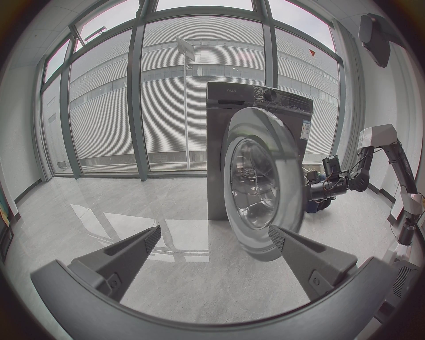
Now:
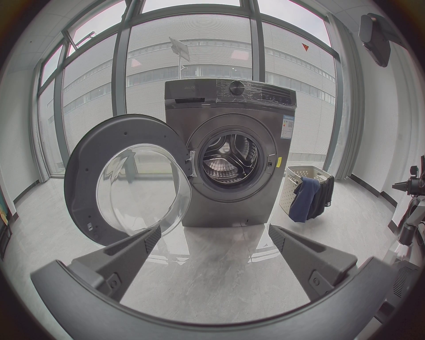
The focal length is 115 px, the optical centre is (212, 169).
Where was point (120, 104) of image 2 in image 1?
[136, 101]
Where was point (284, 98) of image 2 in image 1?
[304, 106]
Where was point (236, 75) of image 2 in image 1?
[251, 79]
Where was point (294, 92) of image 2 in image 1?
[311, 101]
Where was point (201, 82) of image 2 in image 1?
[241, 86]
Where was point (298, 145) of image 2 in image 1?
hidden
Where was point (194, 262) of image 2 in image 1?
[225, 253]
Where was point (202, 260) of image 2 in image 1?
[232, 251]
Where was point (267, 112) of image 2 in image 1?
[292, 117]
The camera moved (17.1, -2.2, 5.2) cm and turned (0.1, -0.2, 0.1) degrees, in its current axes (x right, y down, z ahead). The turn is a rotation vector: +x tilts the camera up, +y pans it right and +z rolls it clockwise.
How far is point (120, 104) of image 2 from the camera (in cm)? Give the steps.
Same point in image 1: (136, 101)
Lens distortion: too large to triangulate
Estimated depth: about 92.8 cm
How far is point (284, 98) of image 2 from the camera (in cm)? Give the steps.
Same point in image 1: (304, 106)
Lens distortion: too large to triangulate
Estimated depth: about 40.1 cm
